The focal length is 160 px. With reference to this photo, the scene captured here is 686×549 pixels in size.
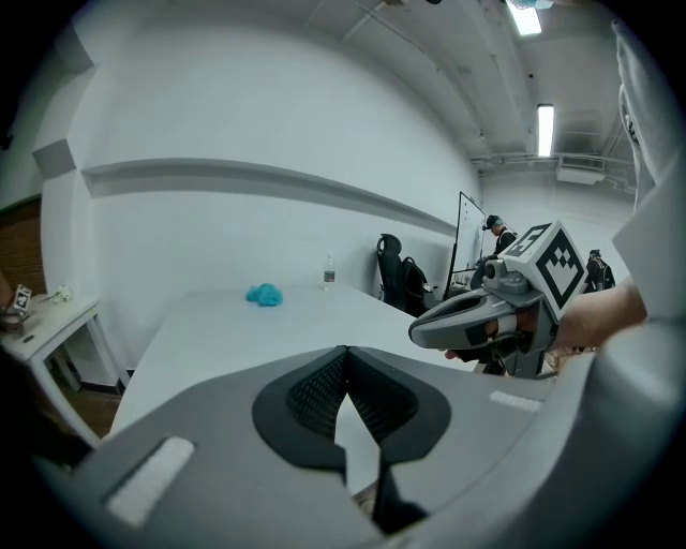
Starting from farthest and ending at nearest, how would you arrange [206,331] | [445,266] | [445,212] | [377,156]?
[445,266] → [445,212] → [377,156] → [206,331]

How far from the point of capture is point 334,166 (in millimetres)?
1016

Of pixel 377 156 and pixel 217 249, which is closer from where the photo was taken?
pixel 217 249

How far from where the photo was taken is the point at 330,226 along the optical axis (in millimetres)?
1239

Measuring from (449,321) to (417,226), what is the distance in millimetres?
2006

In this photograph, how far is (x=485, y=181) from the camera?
9.336 ft

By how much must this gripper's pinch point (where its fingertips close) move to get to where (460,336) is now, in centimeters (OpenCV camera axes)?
(10.2, 0.8, 2.0)

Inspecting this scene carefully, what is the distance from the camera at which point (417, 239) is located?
75.82 inches

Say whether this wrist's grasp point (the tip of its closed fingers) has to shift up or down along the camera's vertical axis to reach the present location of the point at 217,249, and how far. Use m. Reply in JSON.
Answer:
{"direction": "up", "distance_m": 0.188}

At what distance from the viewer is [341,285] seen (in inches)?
43.09

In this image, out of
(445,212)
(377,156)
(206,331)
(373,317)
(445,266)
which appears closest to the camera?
(206,331)

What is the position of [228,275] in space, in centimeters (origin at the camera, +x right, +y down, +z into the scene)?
(-72.6, 2.1, 88.0)

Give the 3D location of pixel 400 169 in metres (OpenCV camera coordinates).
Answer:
(0.529, -0.988, 1.374)

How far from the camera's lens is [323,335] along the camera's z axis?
0.524 metres

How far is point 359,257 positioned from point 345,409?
1.265 metres

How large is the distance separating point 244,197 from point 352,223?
838 millimetres

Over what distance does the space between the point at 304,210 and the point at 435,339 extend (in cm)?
114.6

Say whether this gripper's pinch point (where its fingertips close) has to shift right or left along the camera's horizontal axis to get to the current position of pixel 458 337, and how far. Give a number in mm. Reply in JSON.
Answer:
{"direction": "right", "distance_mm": 101}

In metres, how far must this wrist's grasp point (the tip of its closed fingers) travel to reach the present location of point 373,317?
0.590

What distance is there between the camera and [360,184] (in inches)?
45.64

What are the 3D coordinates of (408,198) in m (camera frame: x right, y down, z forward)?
(0.642, -0.741, 1.502)

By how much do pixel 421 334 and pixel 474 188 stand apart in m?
4.031

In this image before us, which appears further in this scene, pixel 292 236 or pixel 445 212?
pixel 445 212

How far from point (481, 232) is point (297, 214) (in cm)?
259.2

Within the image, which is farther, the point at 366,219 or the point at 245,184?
the point at 366,219

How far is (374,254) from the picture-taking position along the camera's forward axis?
5.116ft

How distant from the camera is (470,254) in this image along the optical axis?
5.961 ft
